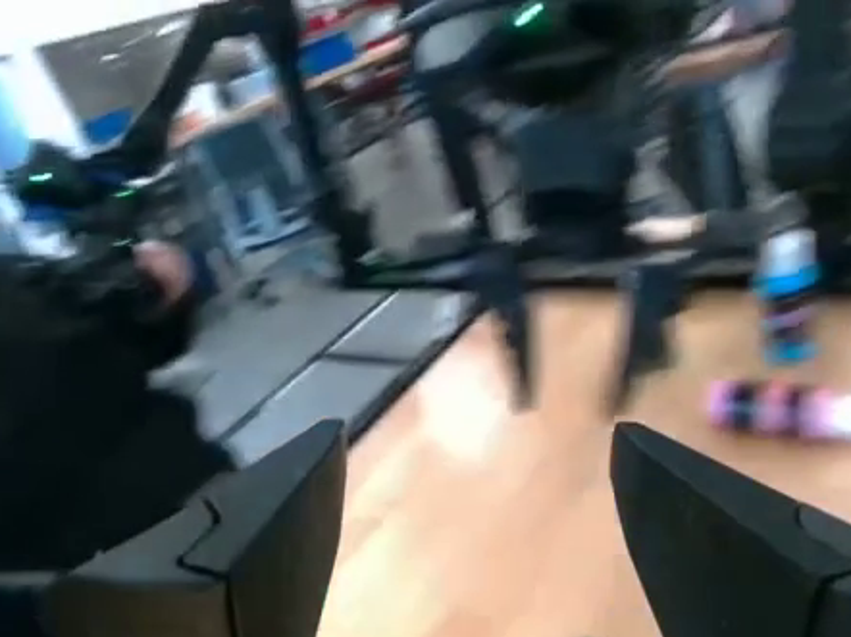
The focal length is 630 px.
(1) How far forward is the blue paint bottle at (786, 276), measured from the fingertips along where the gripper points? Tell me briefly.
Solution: 14.1 inches along the approach axis.
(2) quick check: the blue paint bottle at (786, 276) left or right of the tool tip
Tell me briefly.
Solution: The blue paint bottle at (786, 276)? right.
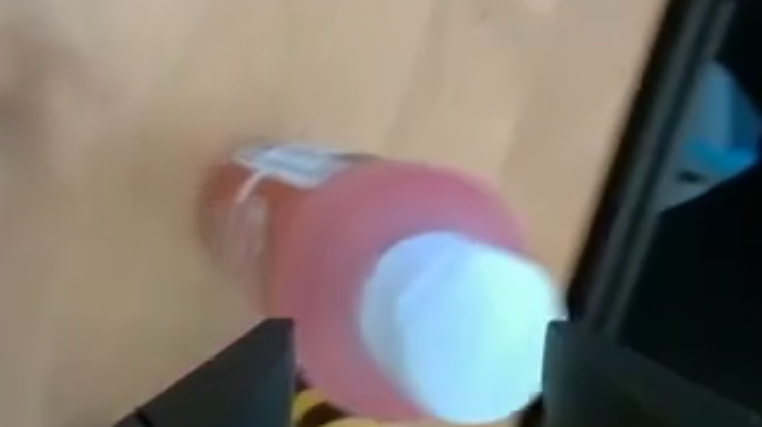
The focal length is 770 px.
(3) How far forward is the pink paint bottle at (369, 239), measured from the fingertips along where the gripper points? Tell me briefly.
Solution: 1.2 inches along the approach axis.
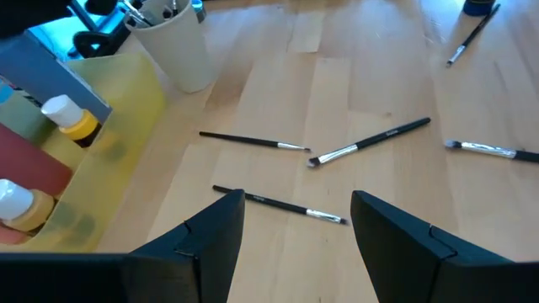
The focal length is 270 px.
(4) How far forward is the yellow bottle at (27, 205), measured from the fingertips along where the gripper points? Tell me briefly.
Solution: 3.8 inches along the approach axis.
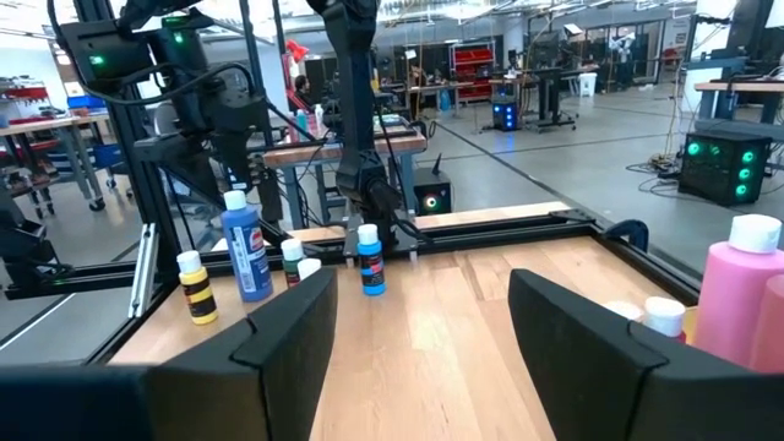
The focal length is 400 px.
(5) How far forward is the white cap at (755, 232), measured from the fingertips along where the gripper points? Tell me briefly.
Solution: 7.0 inches along the approach axis.
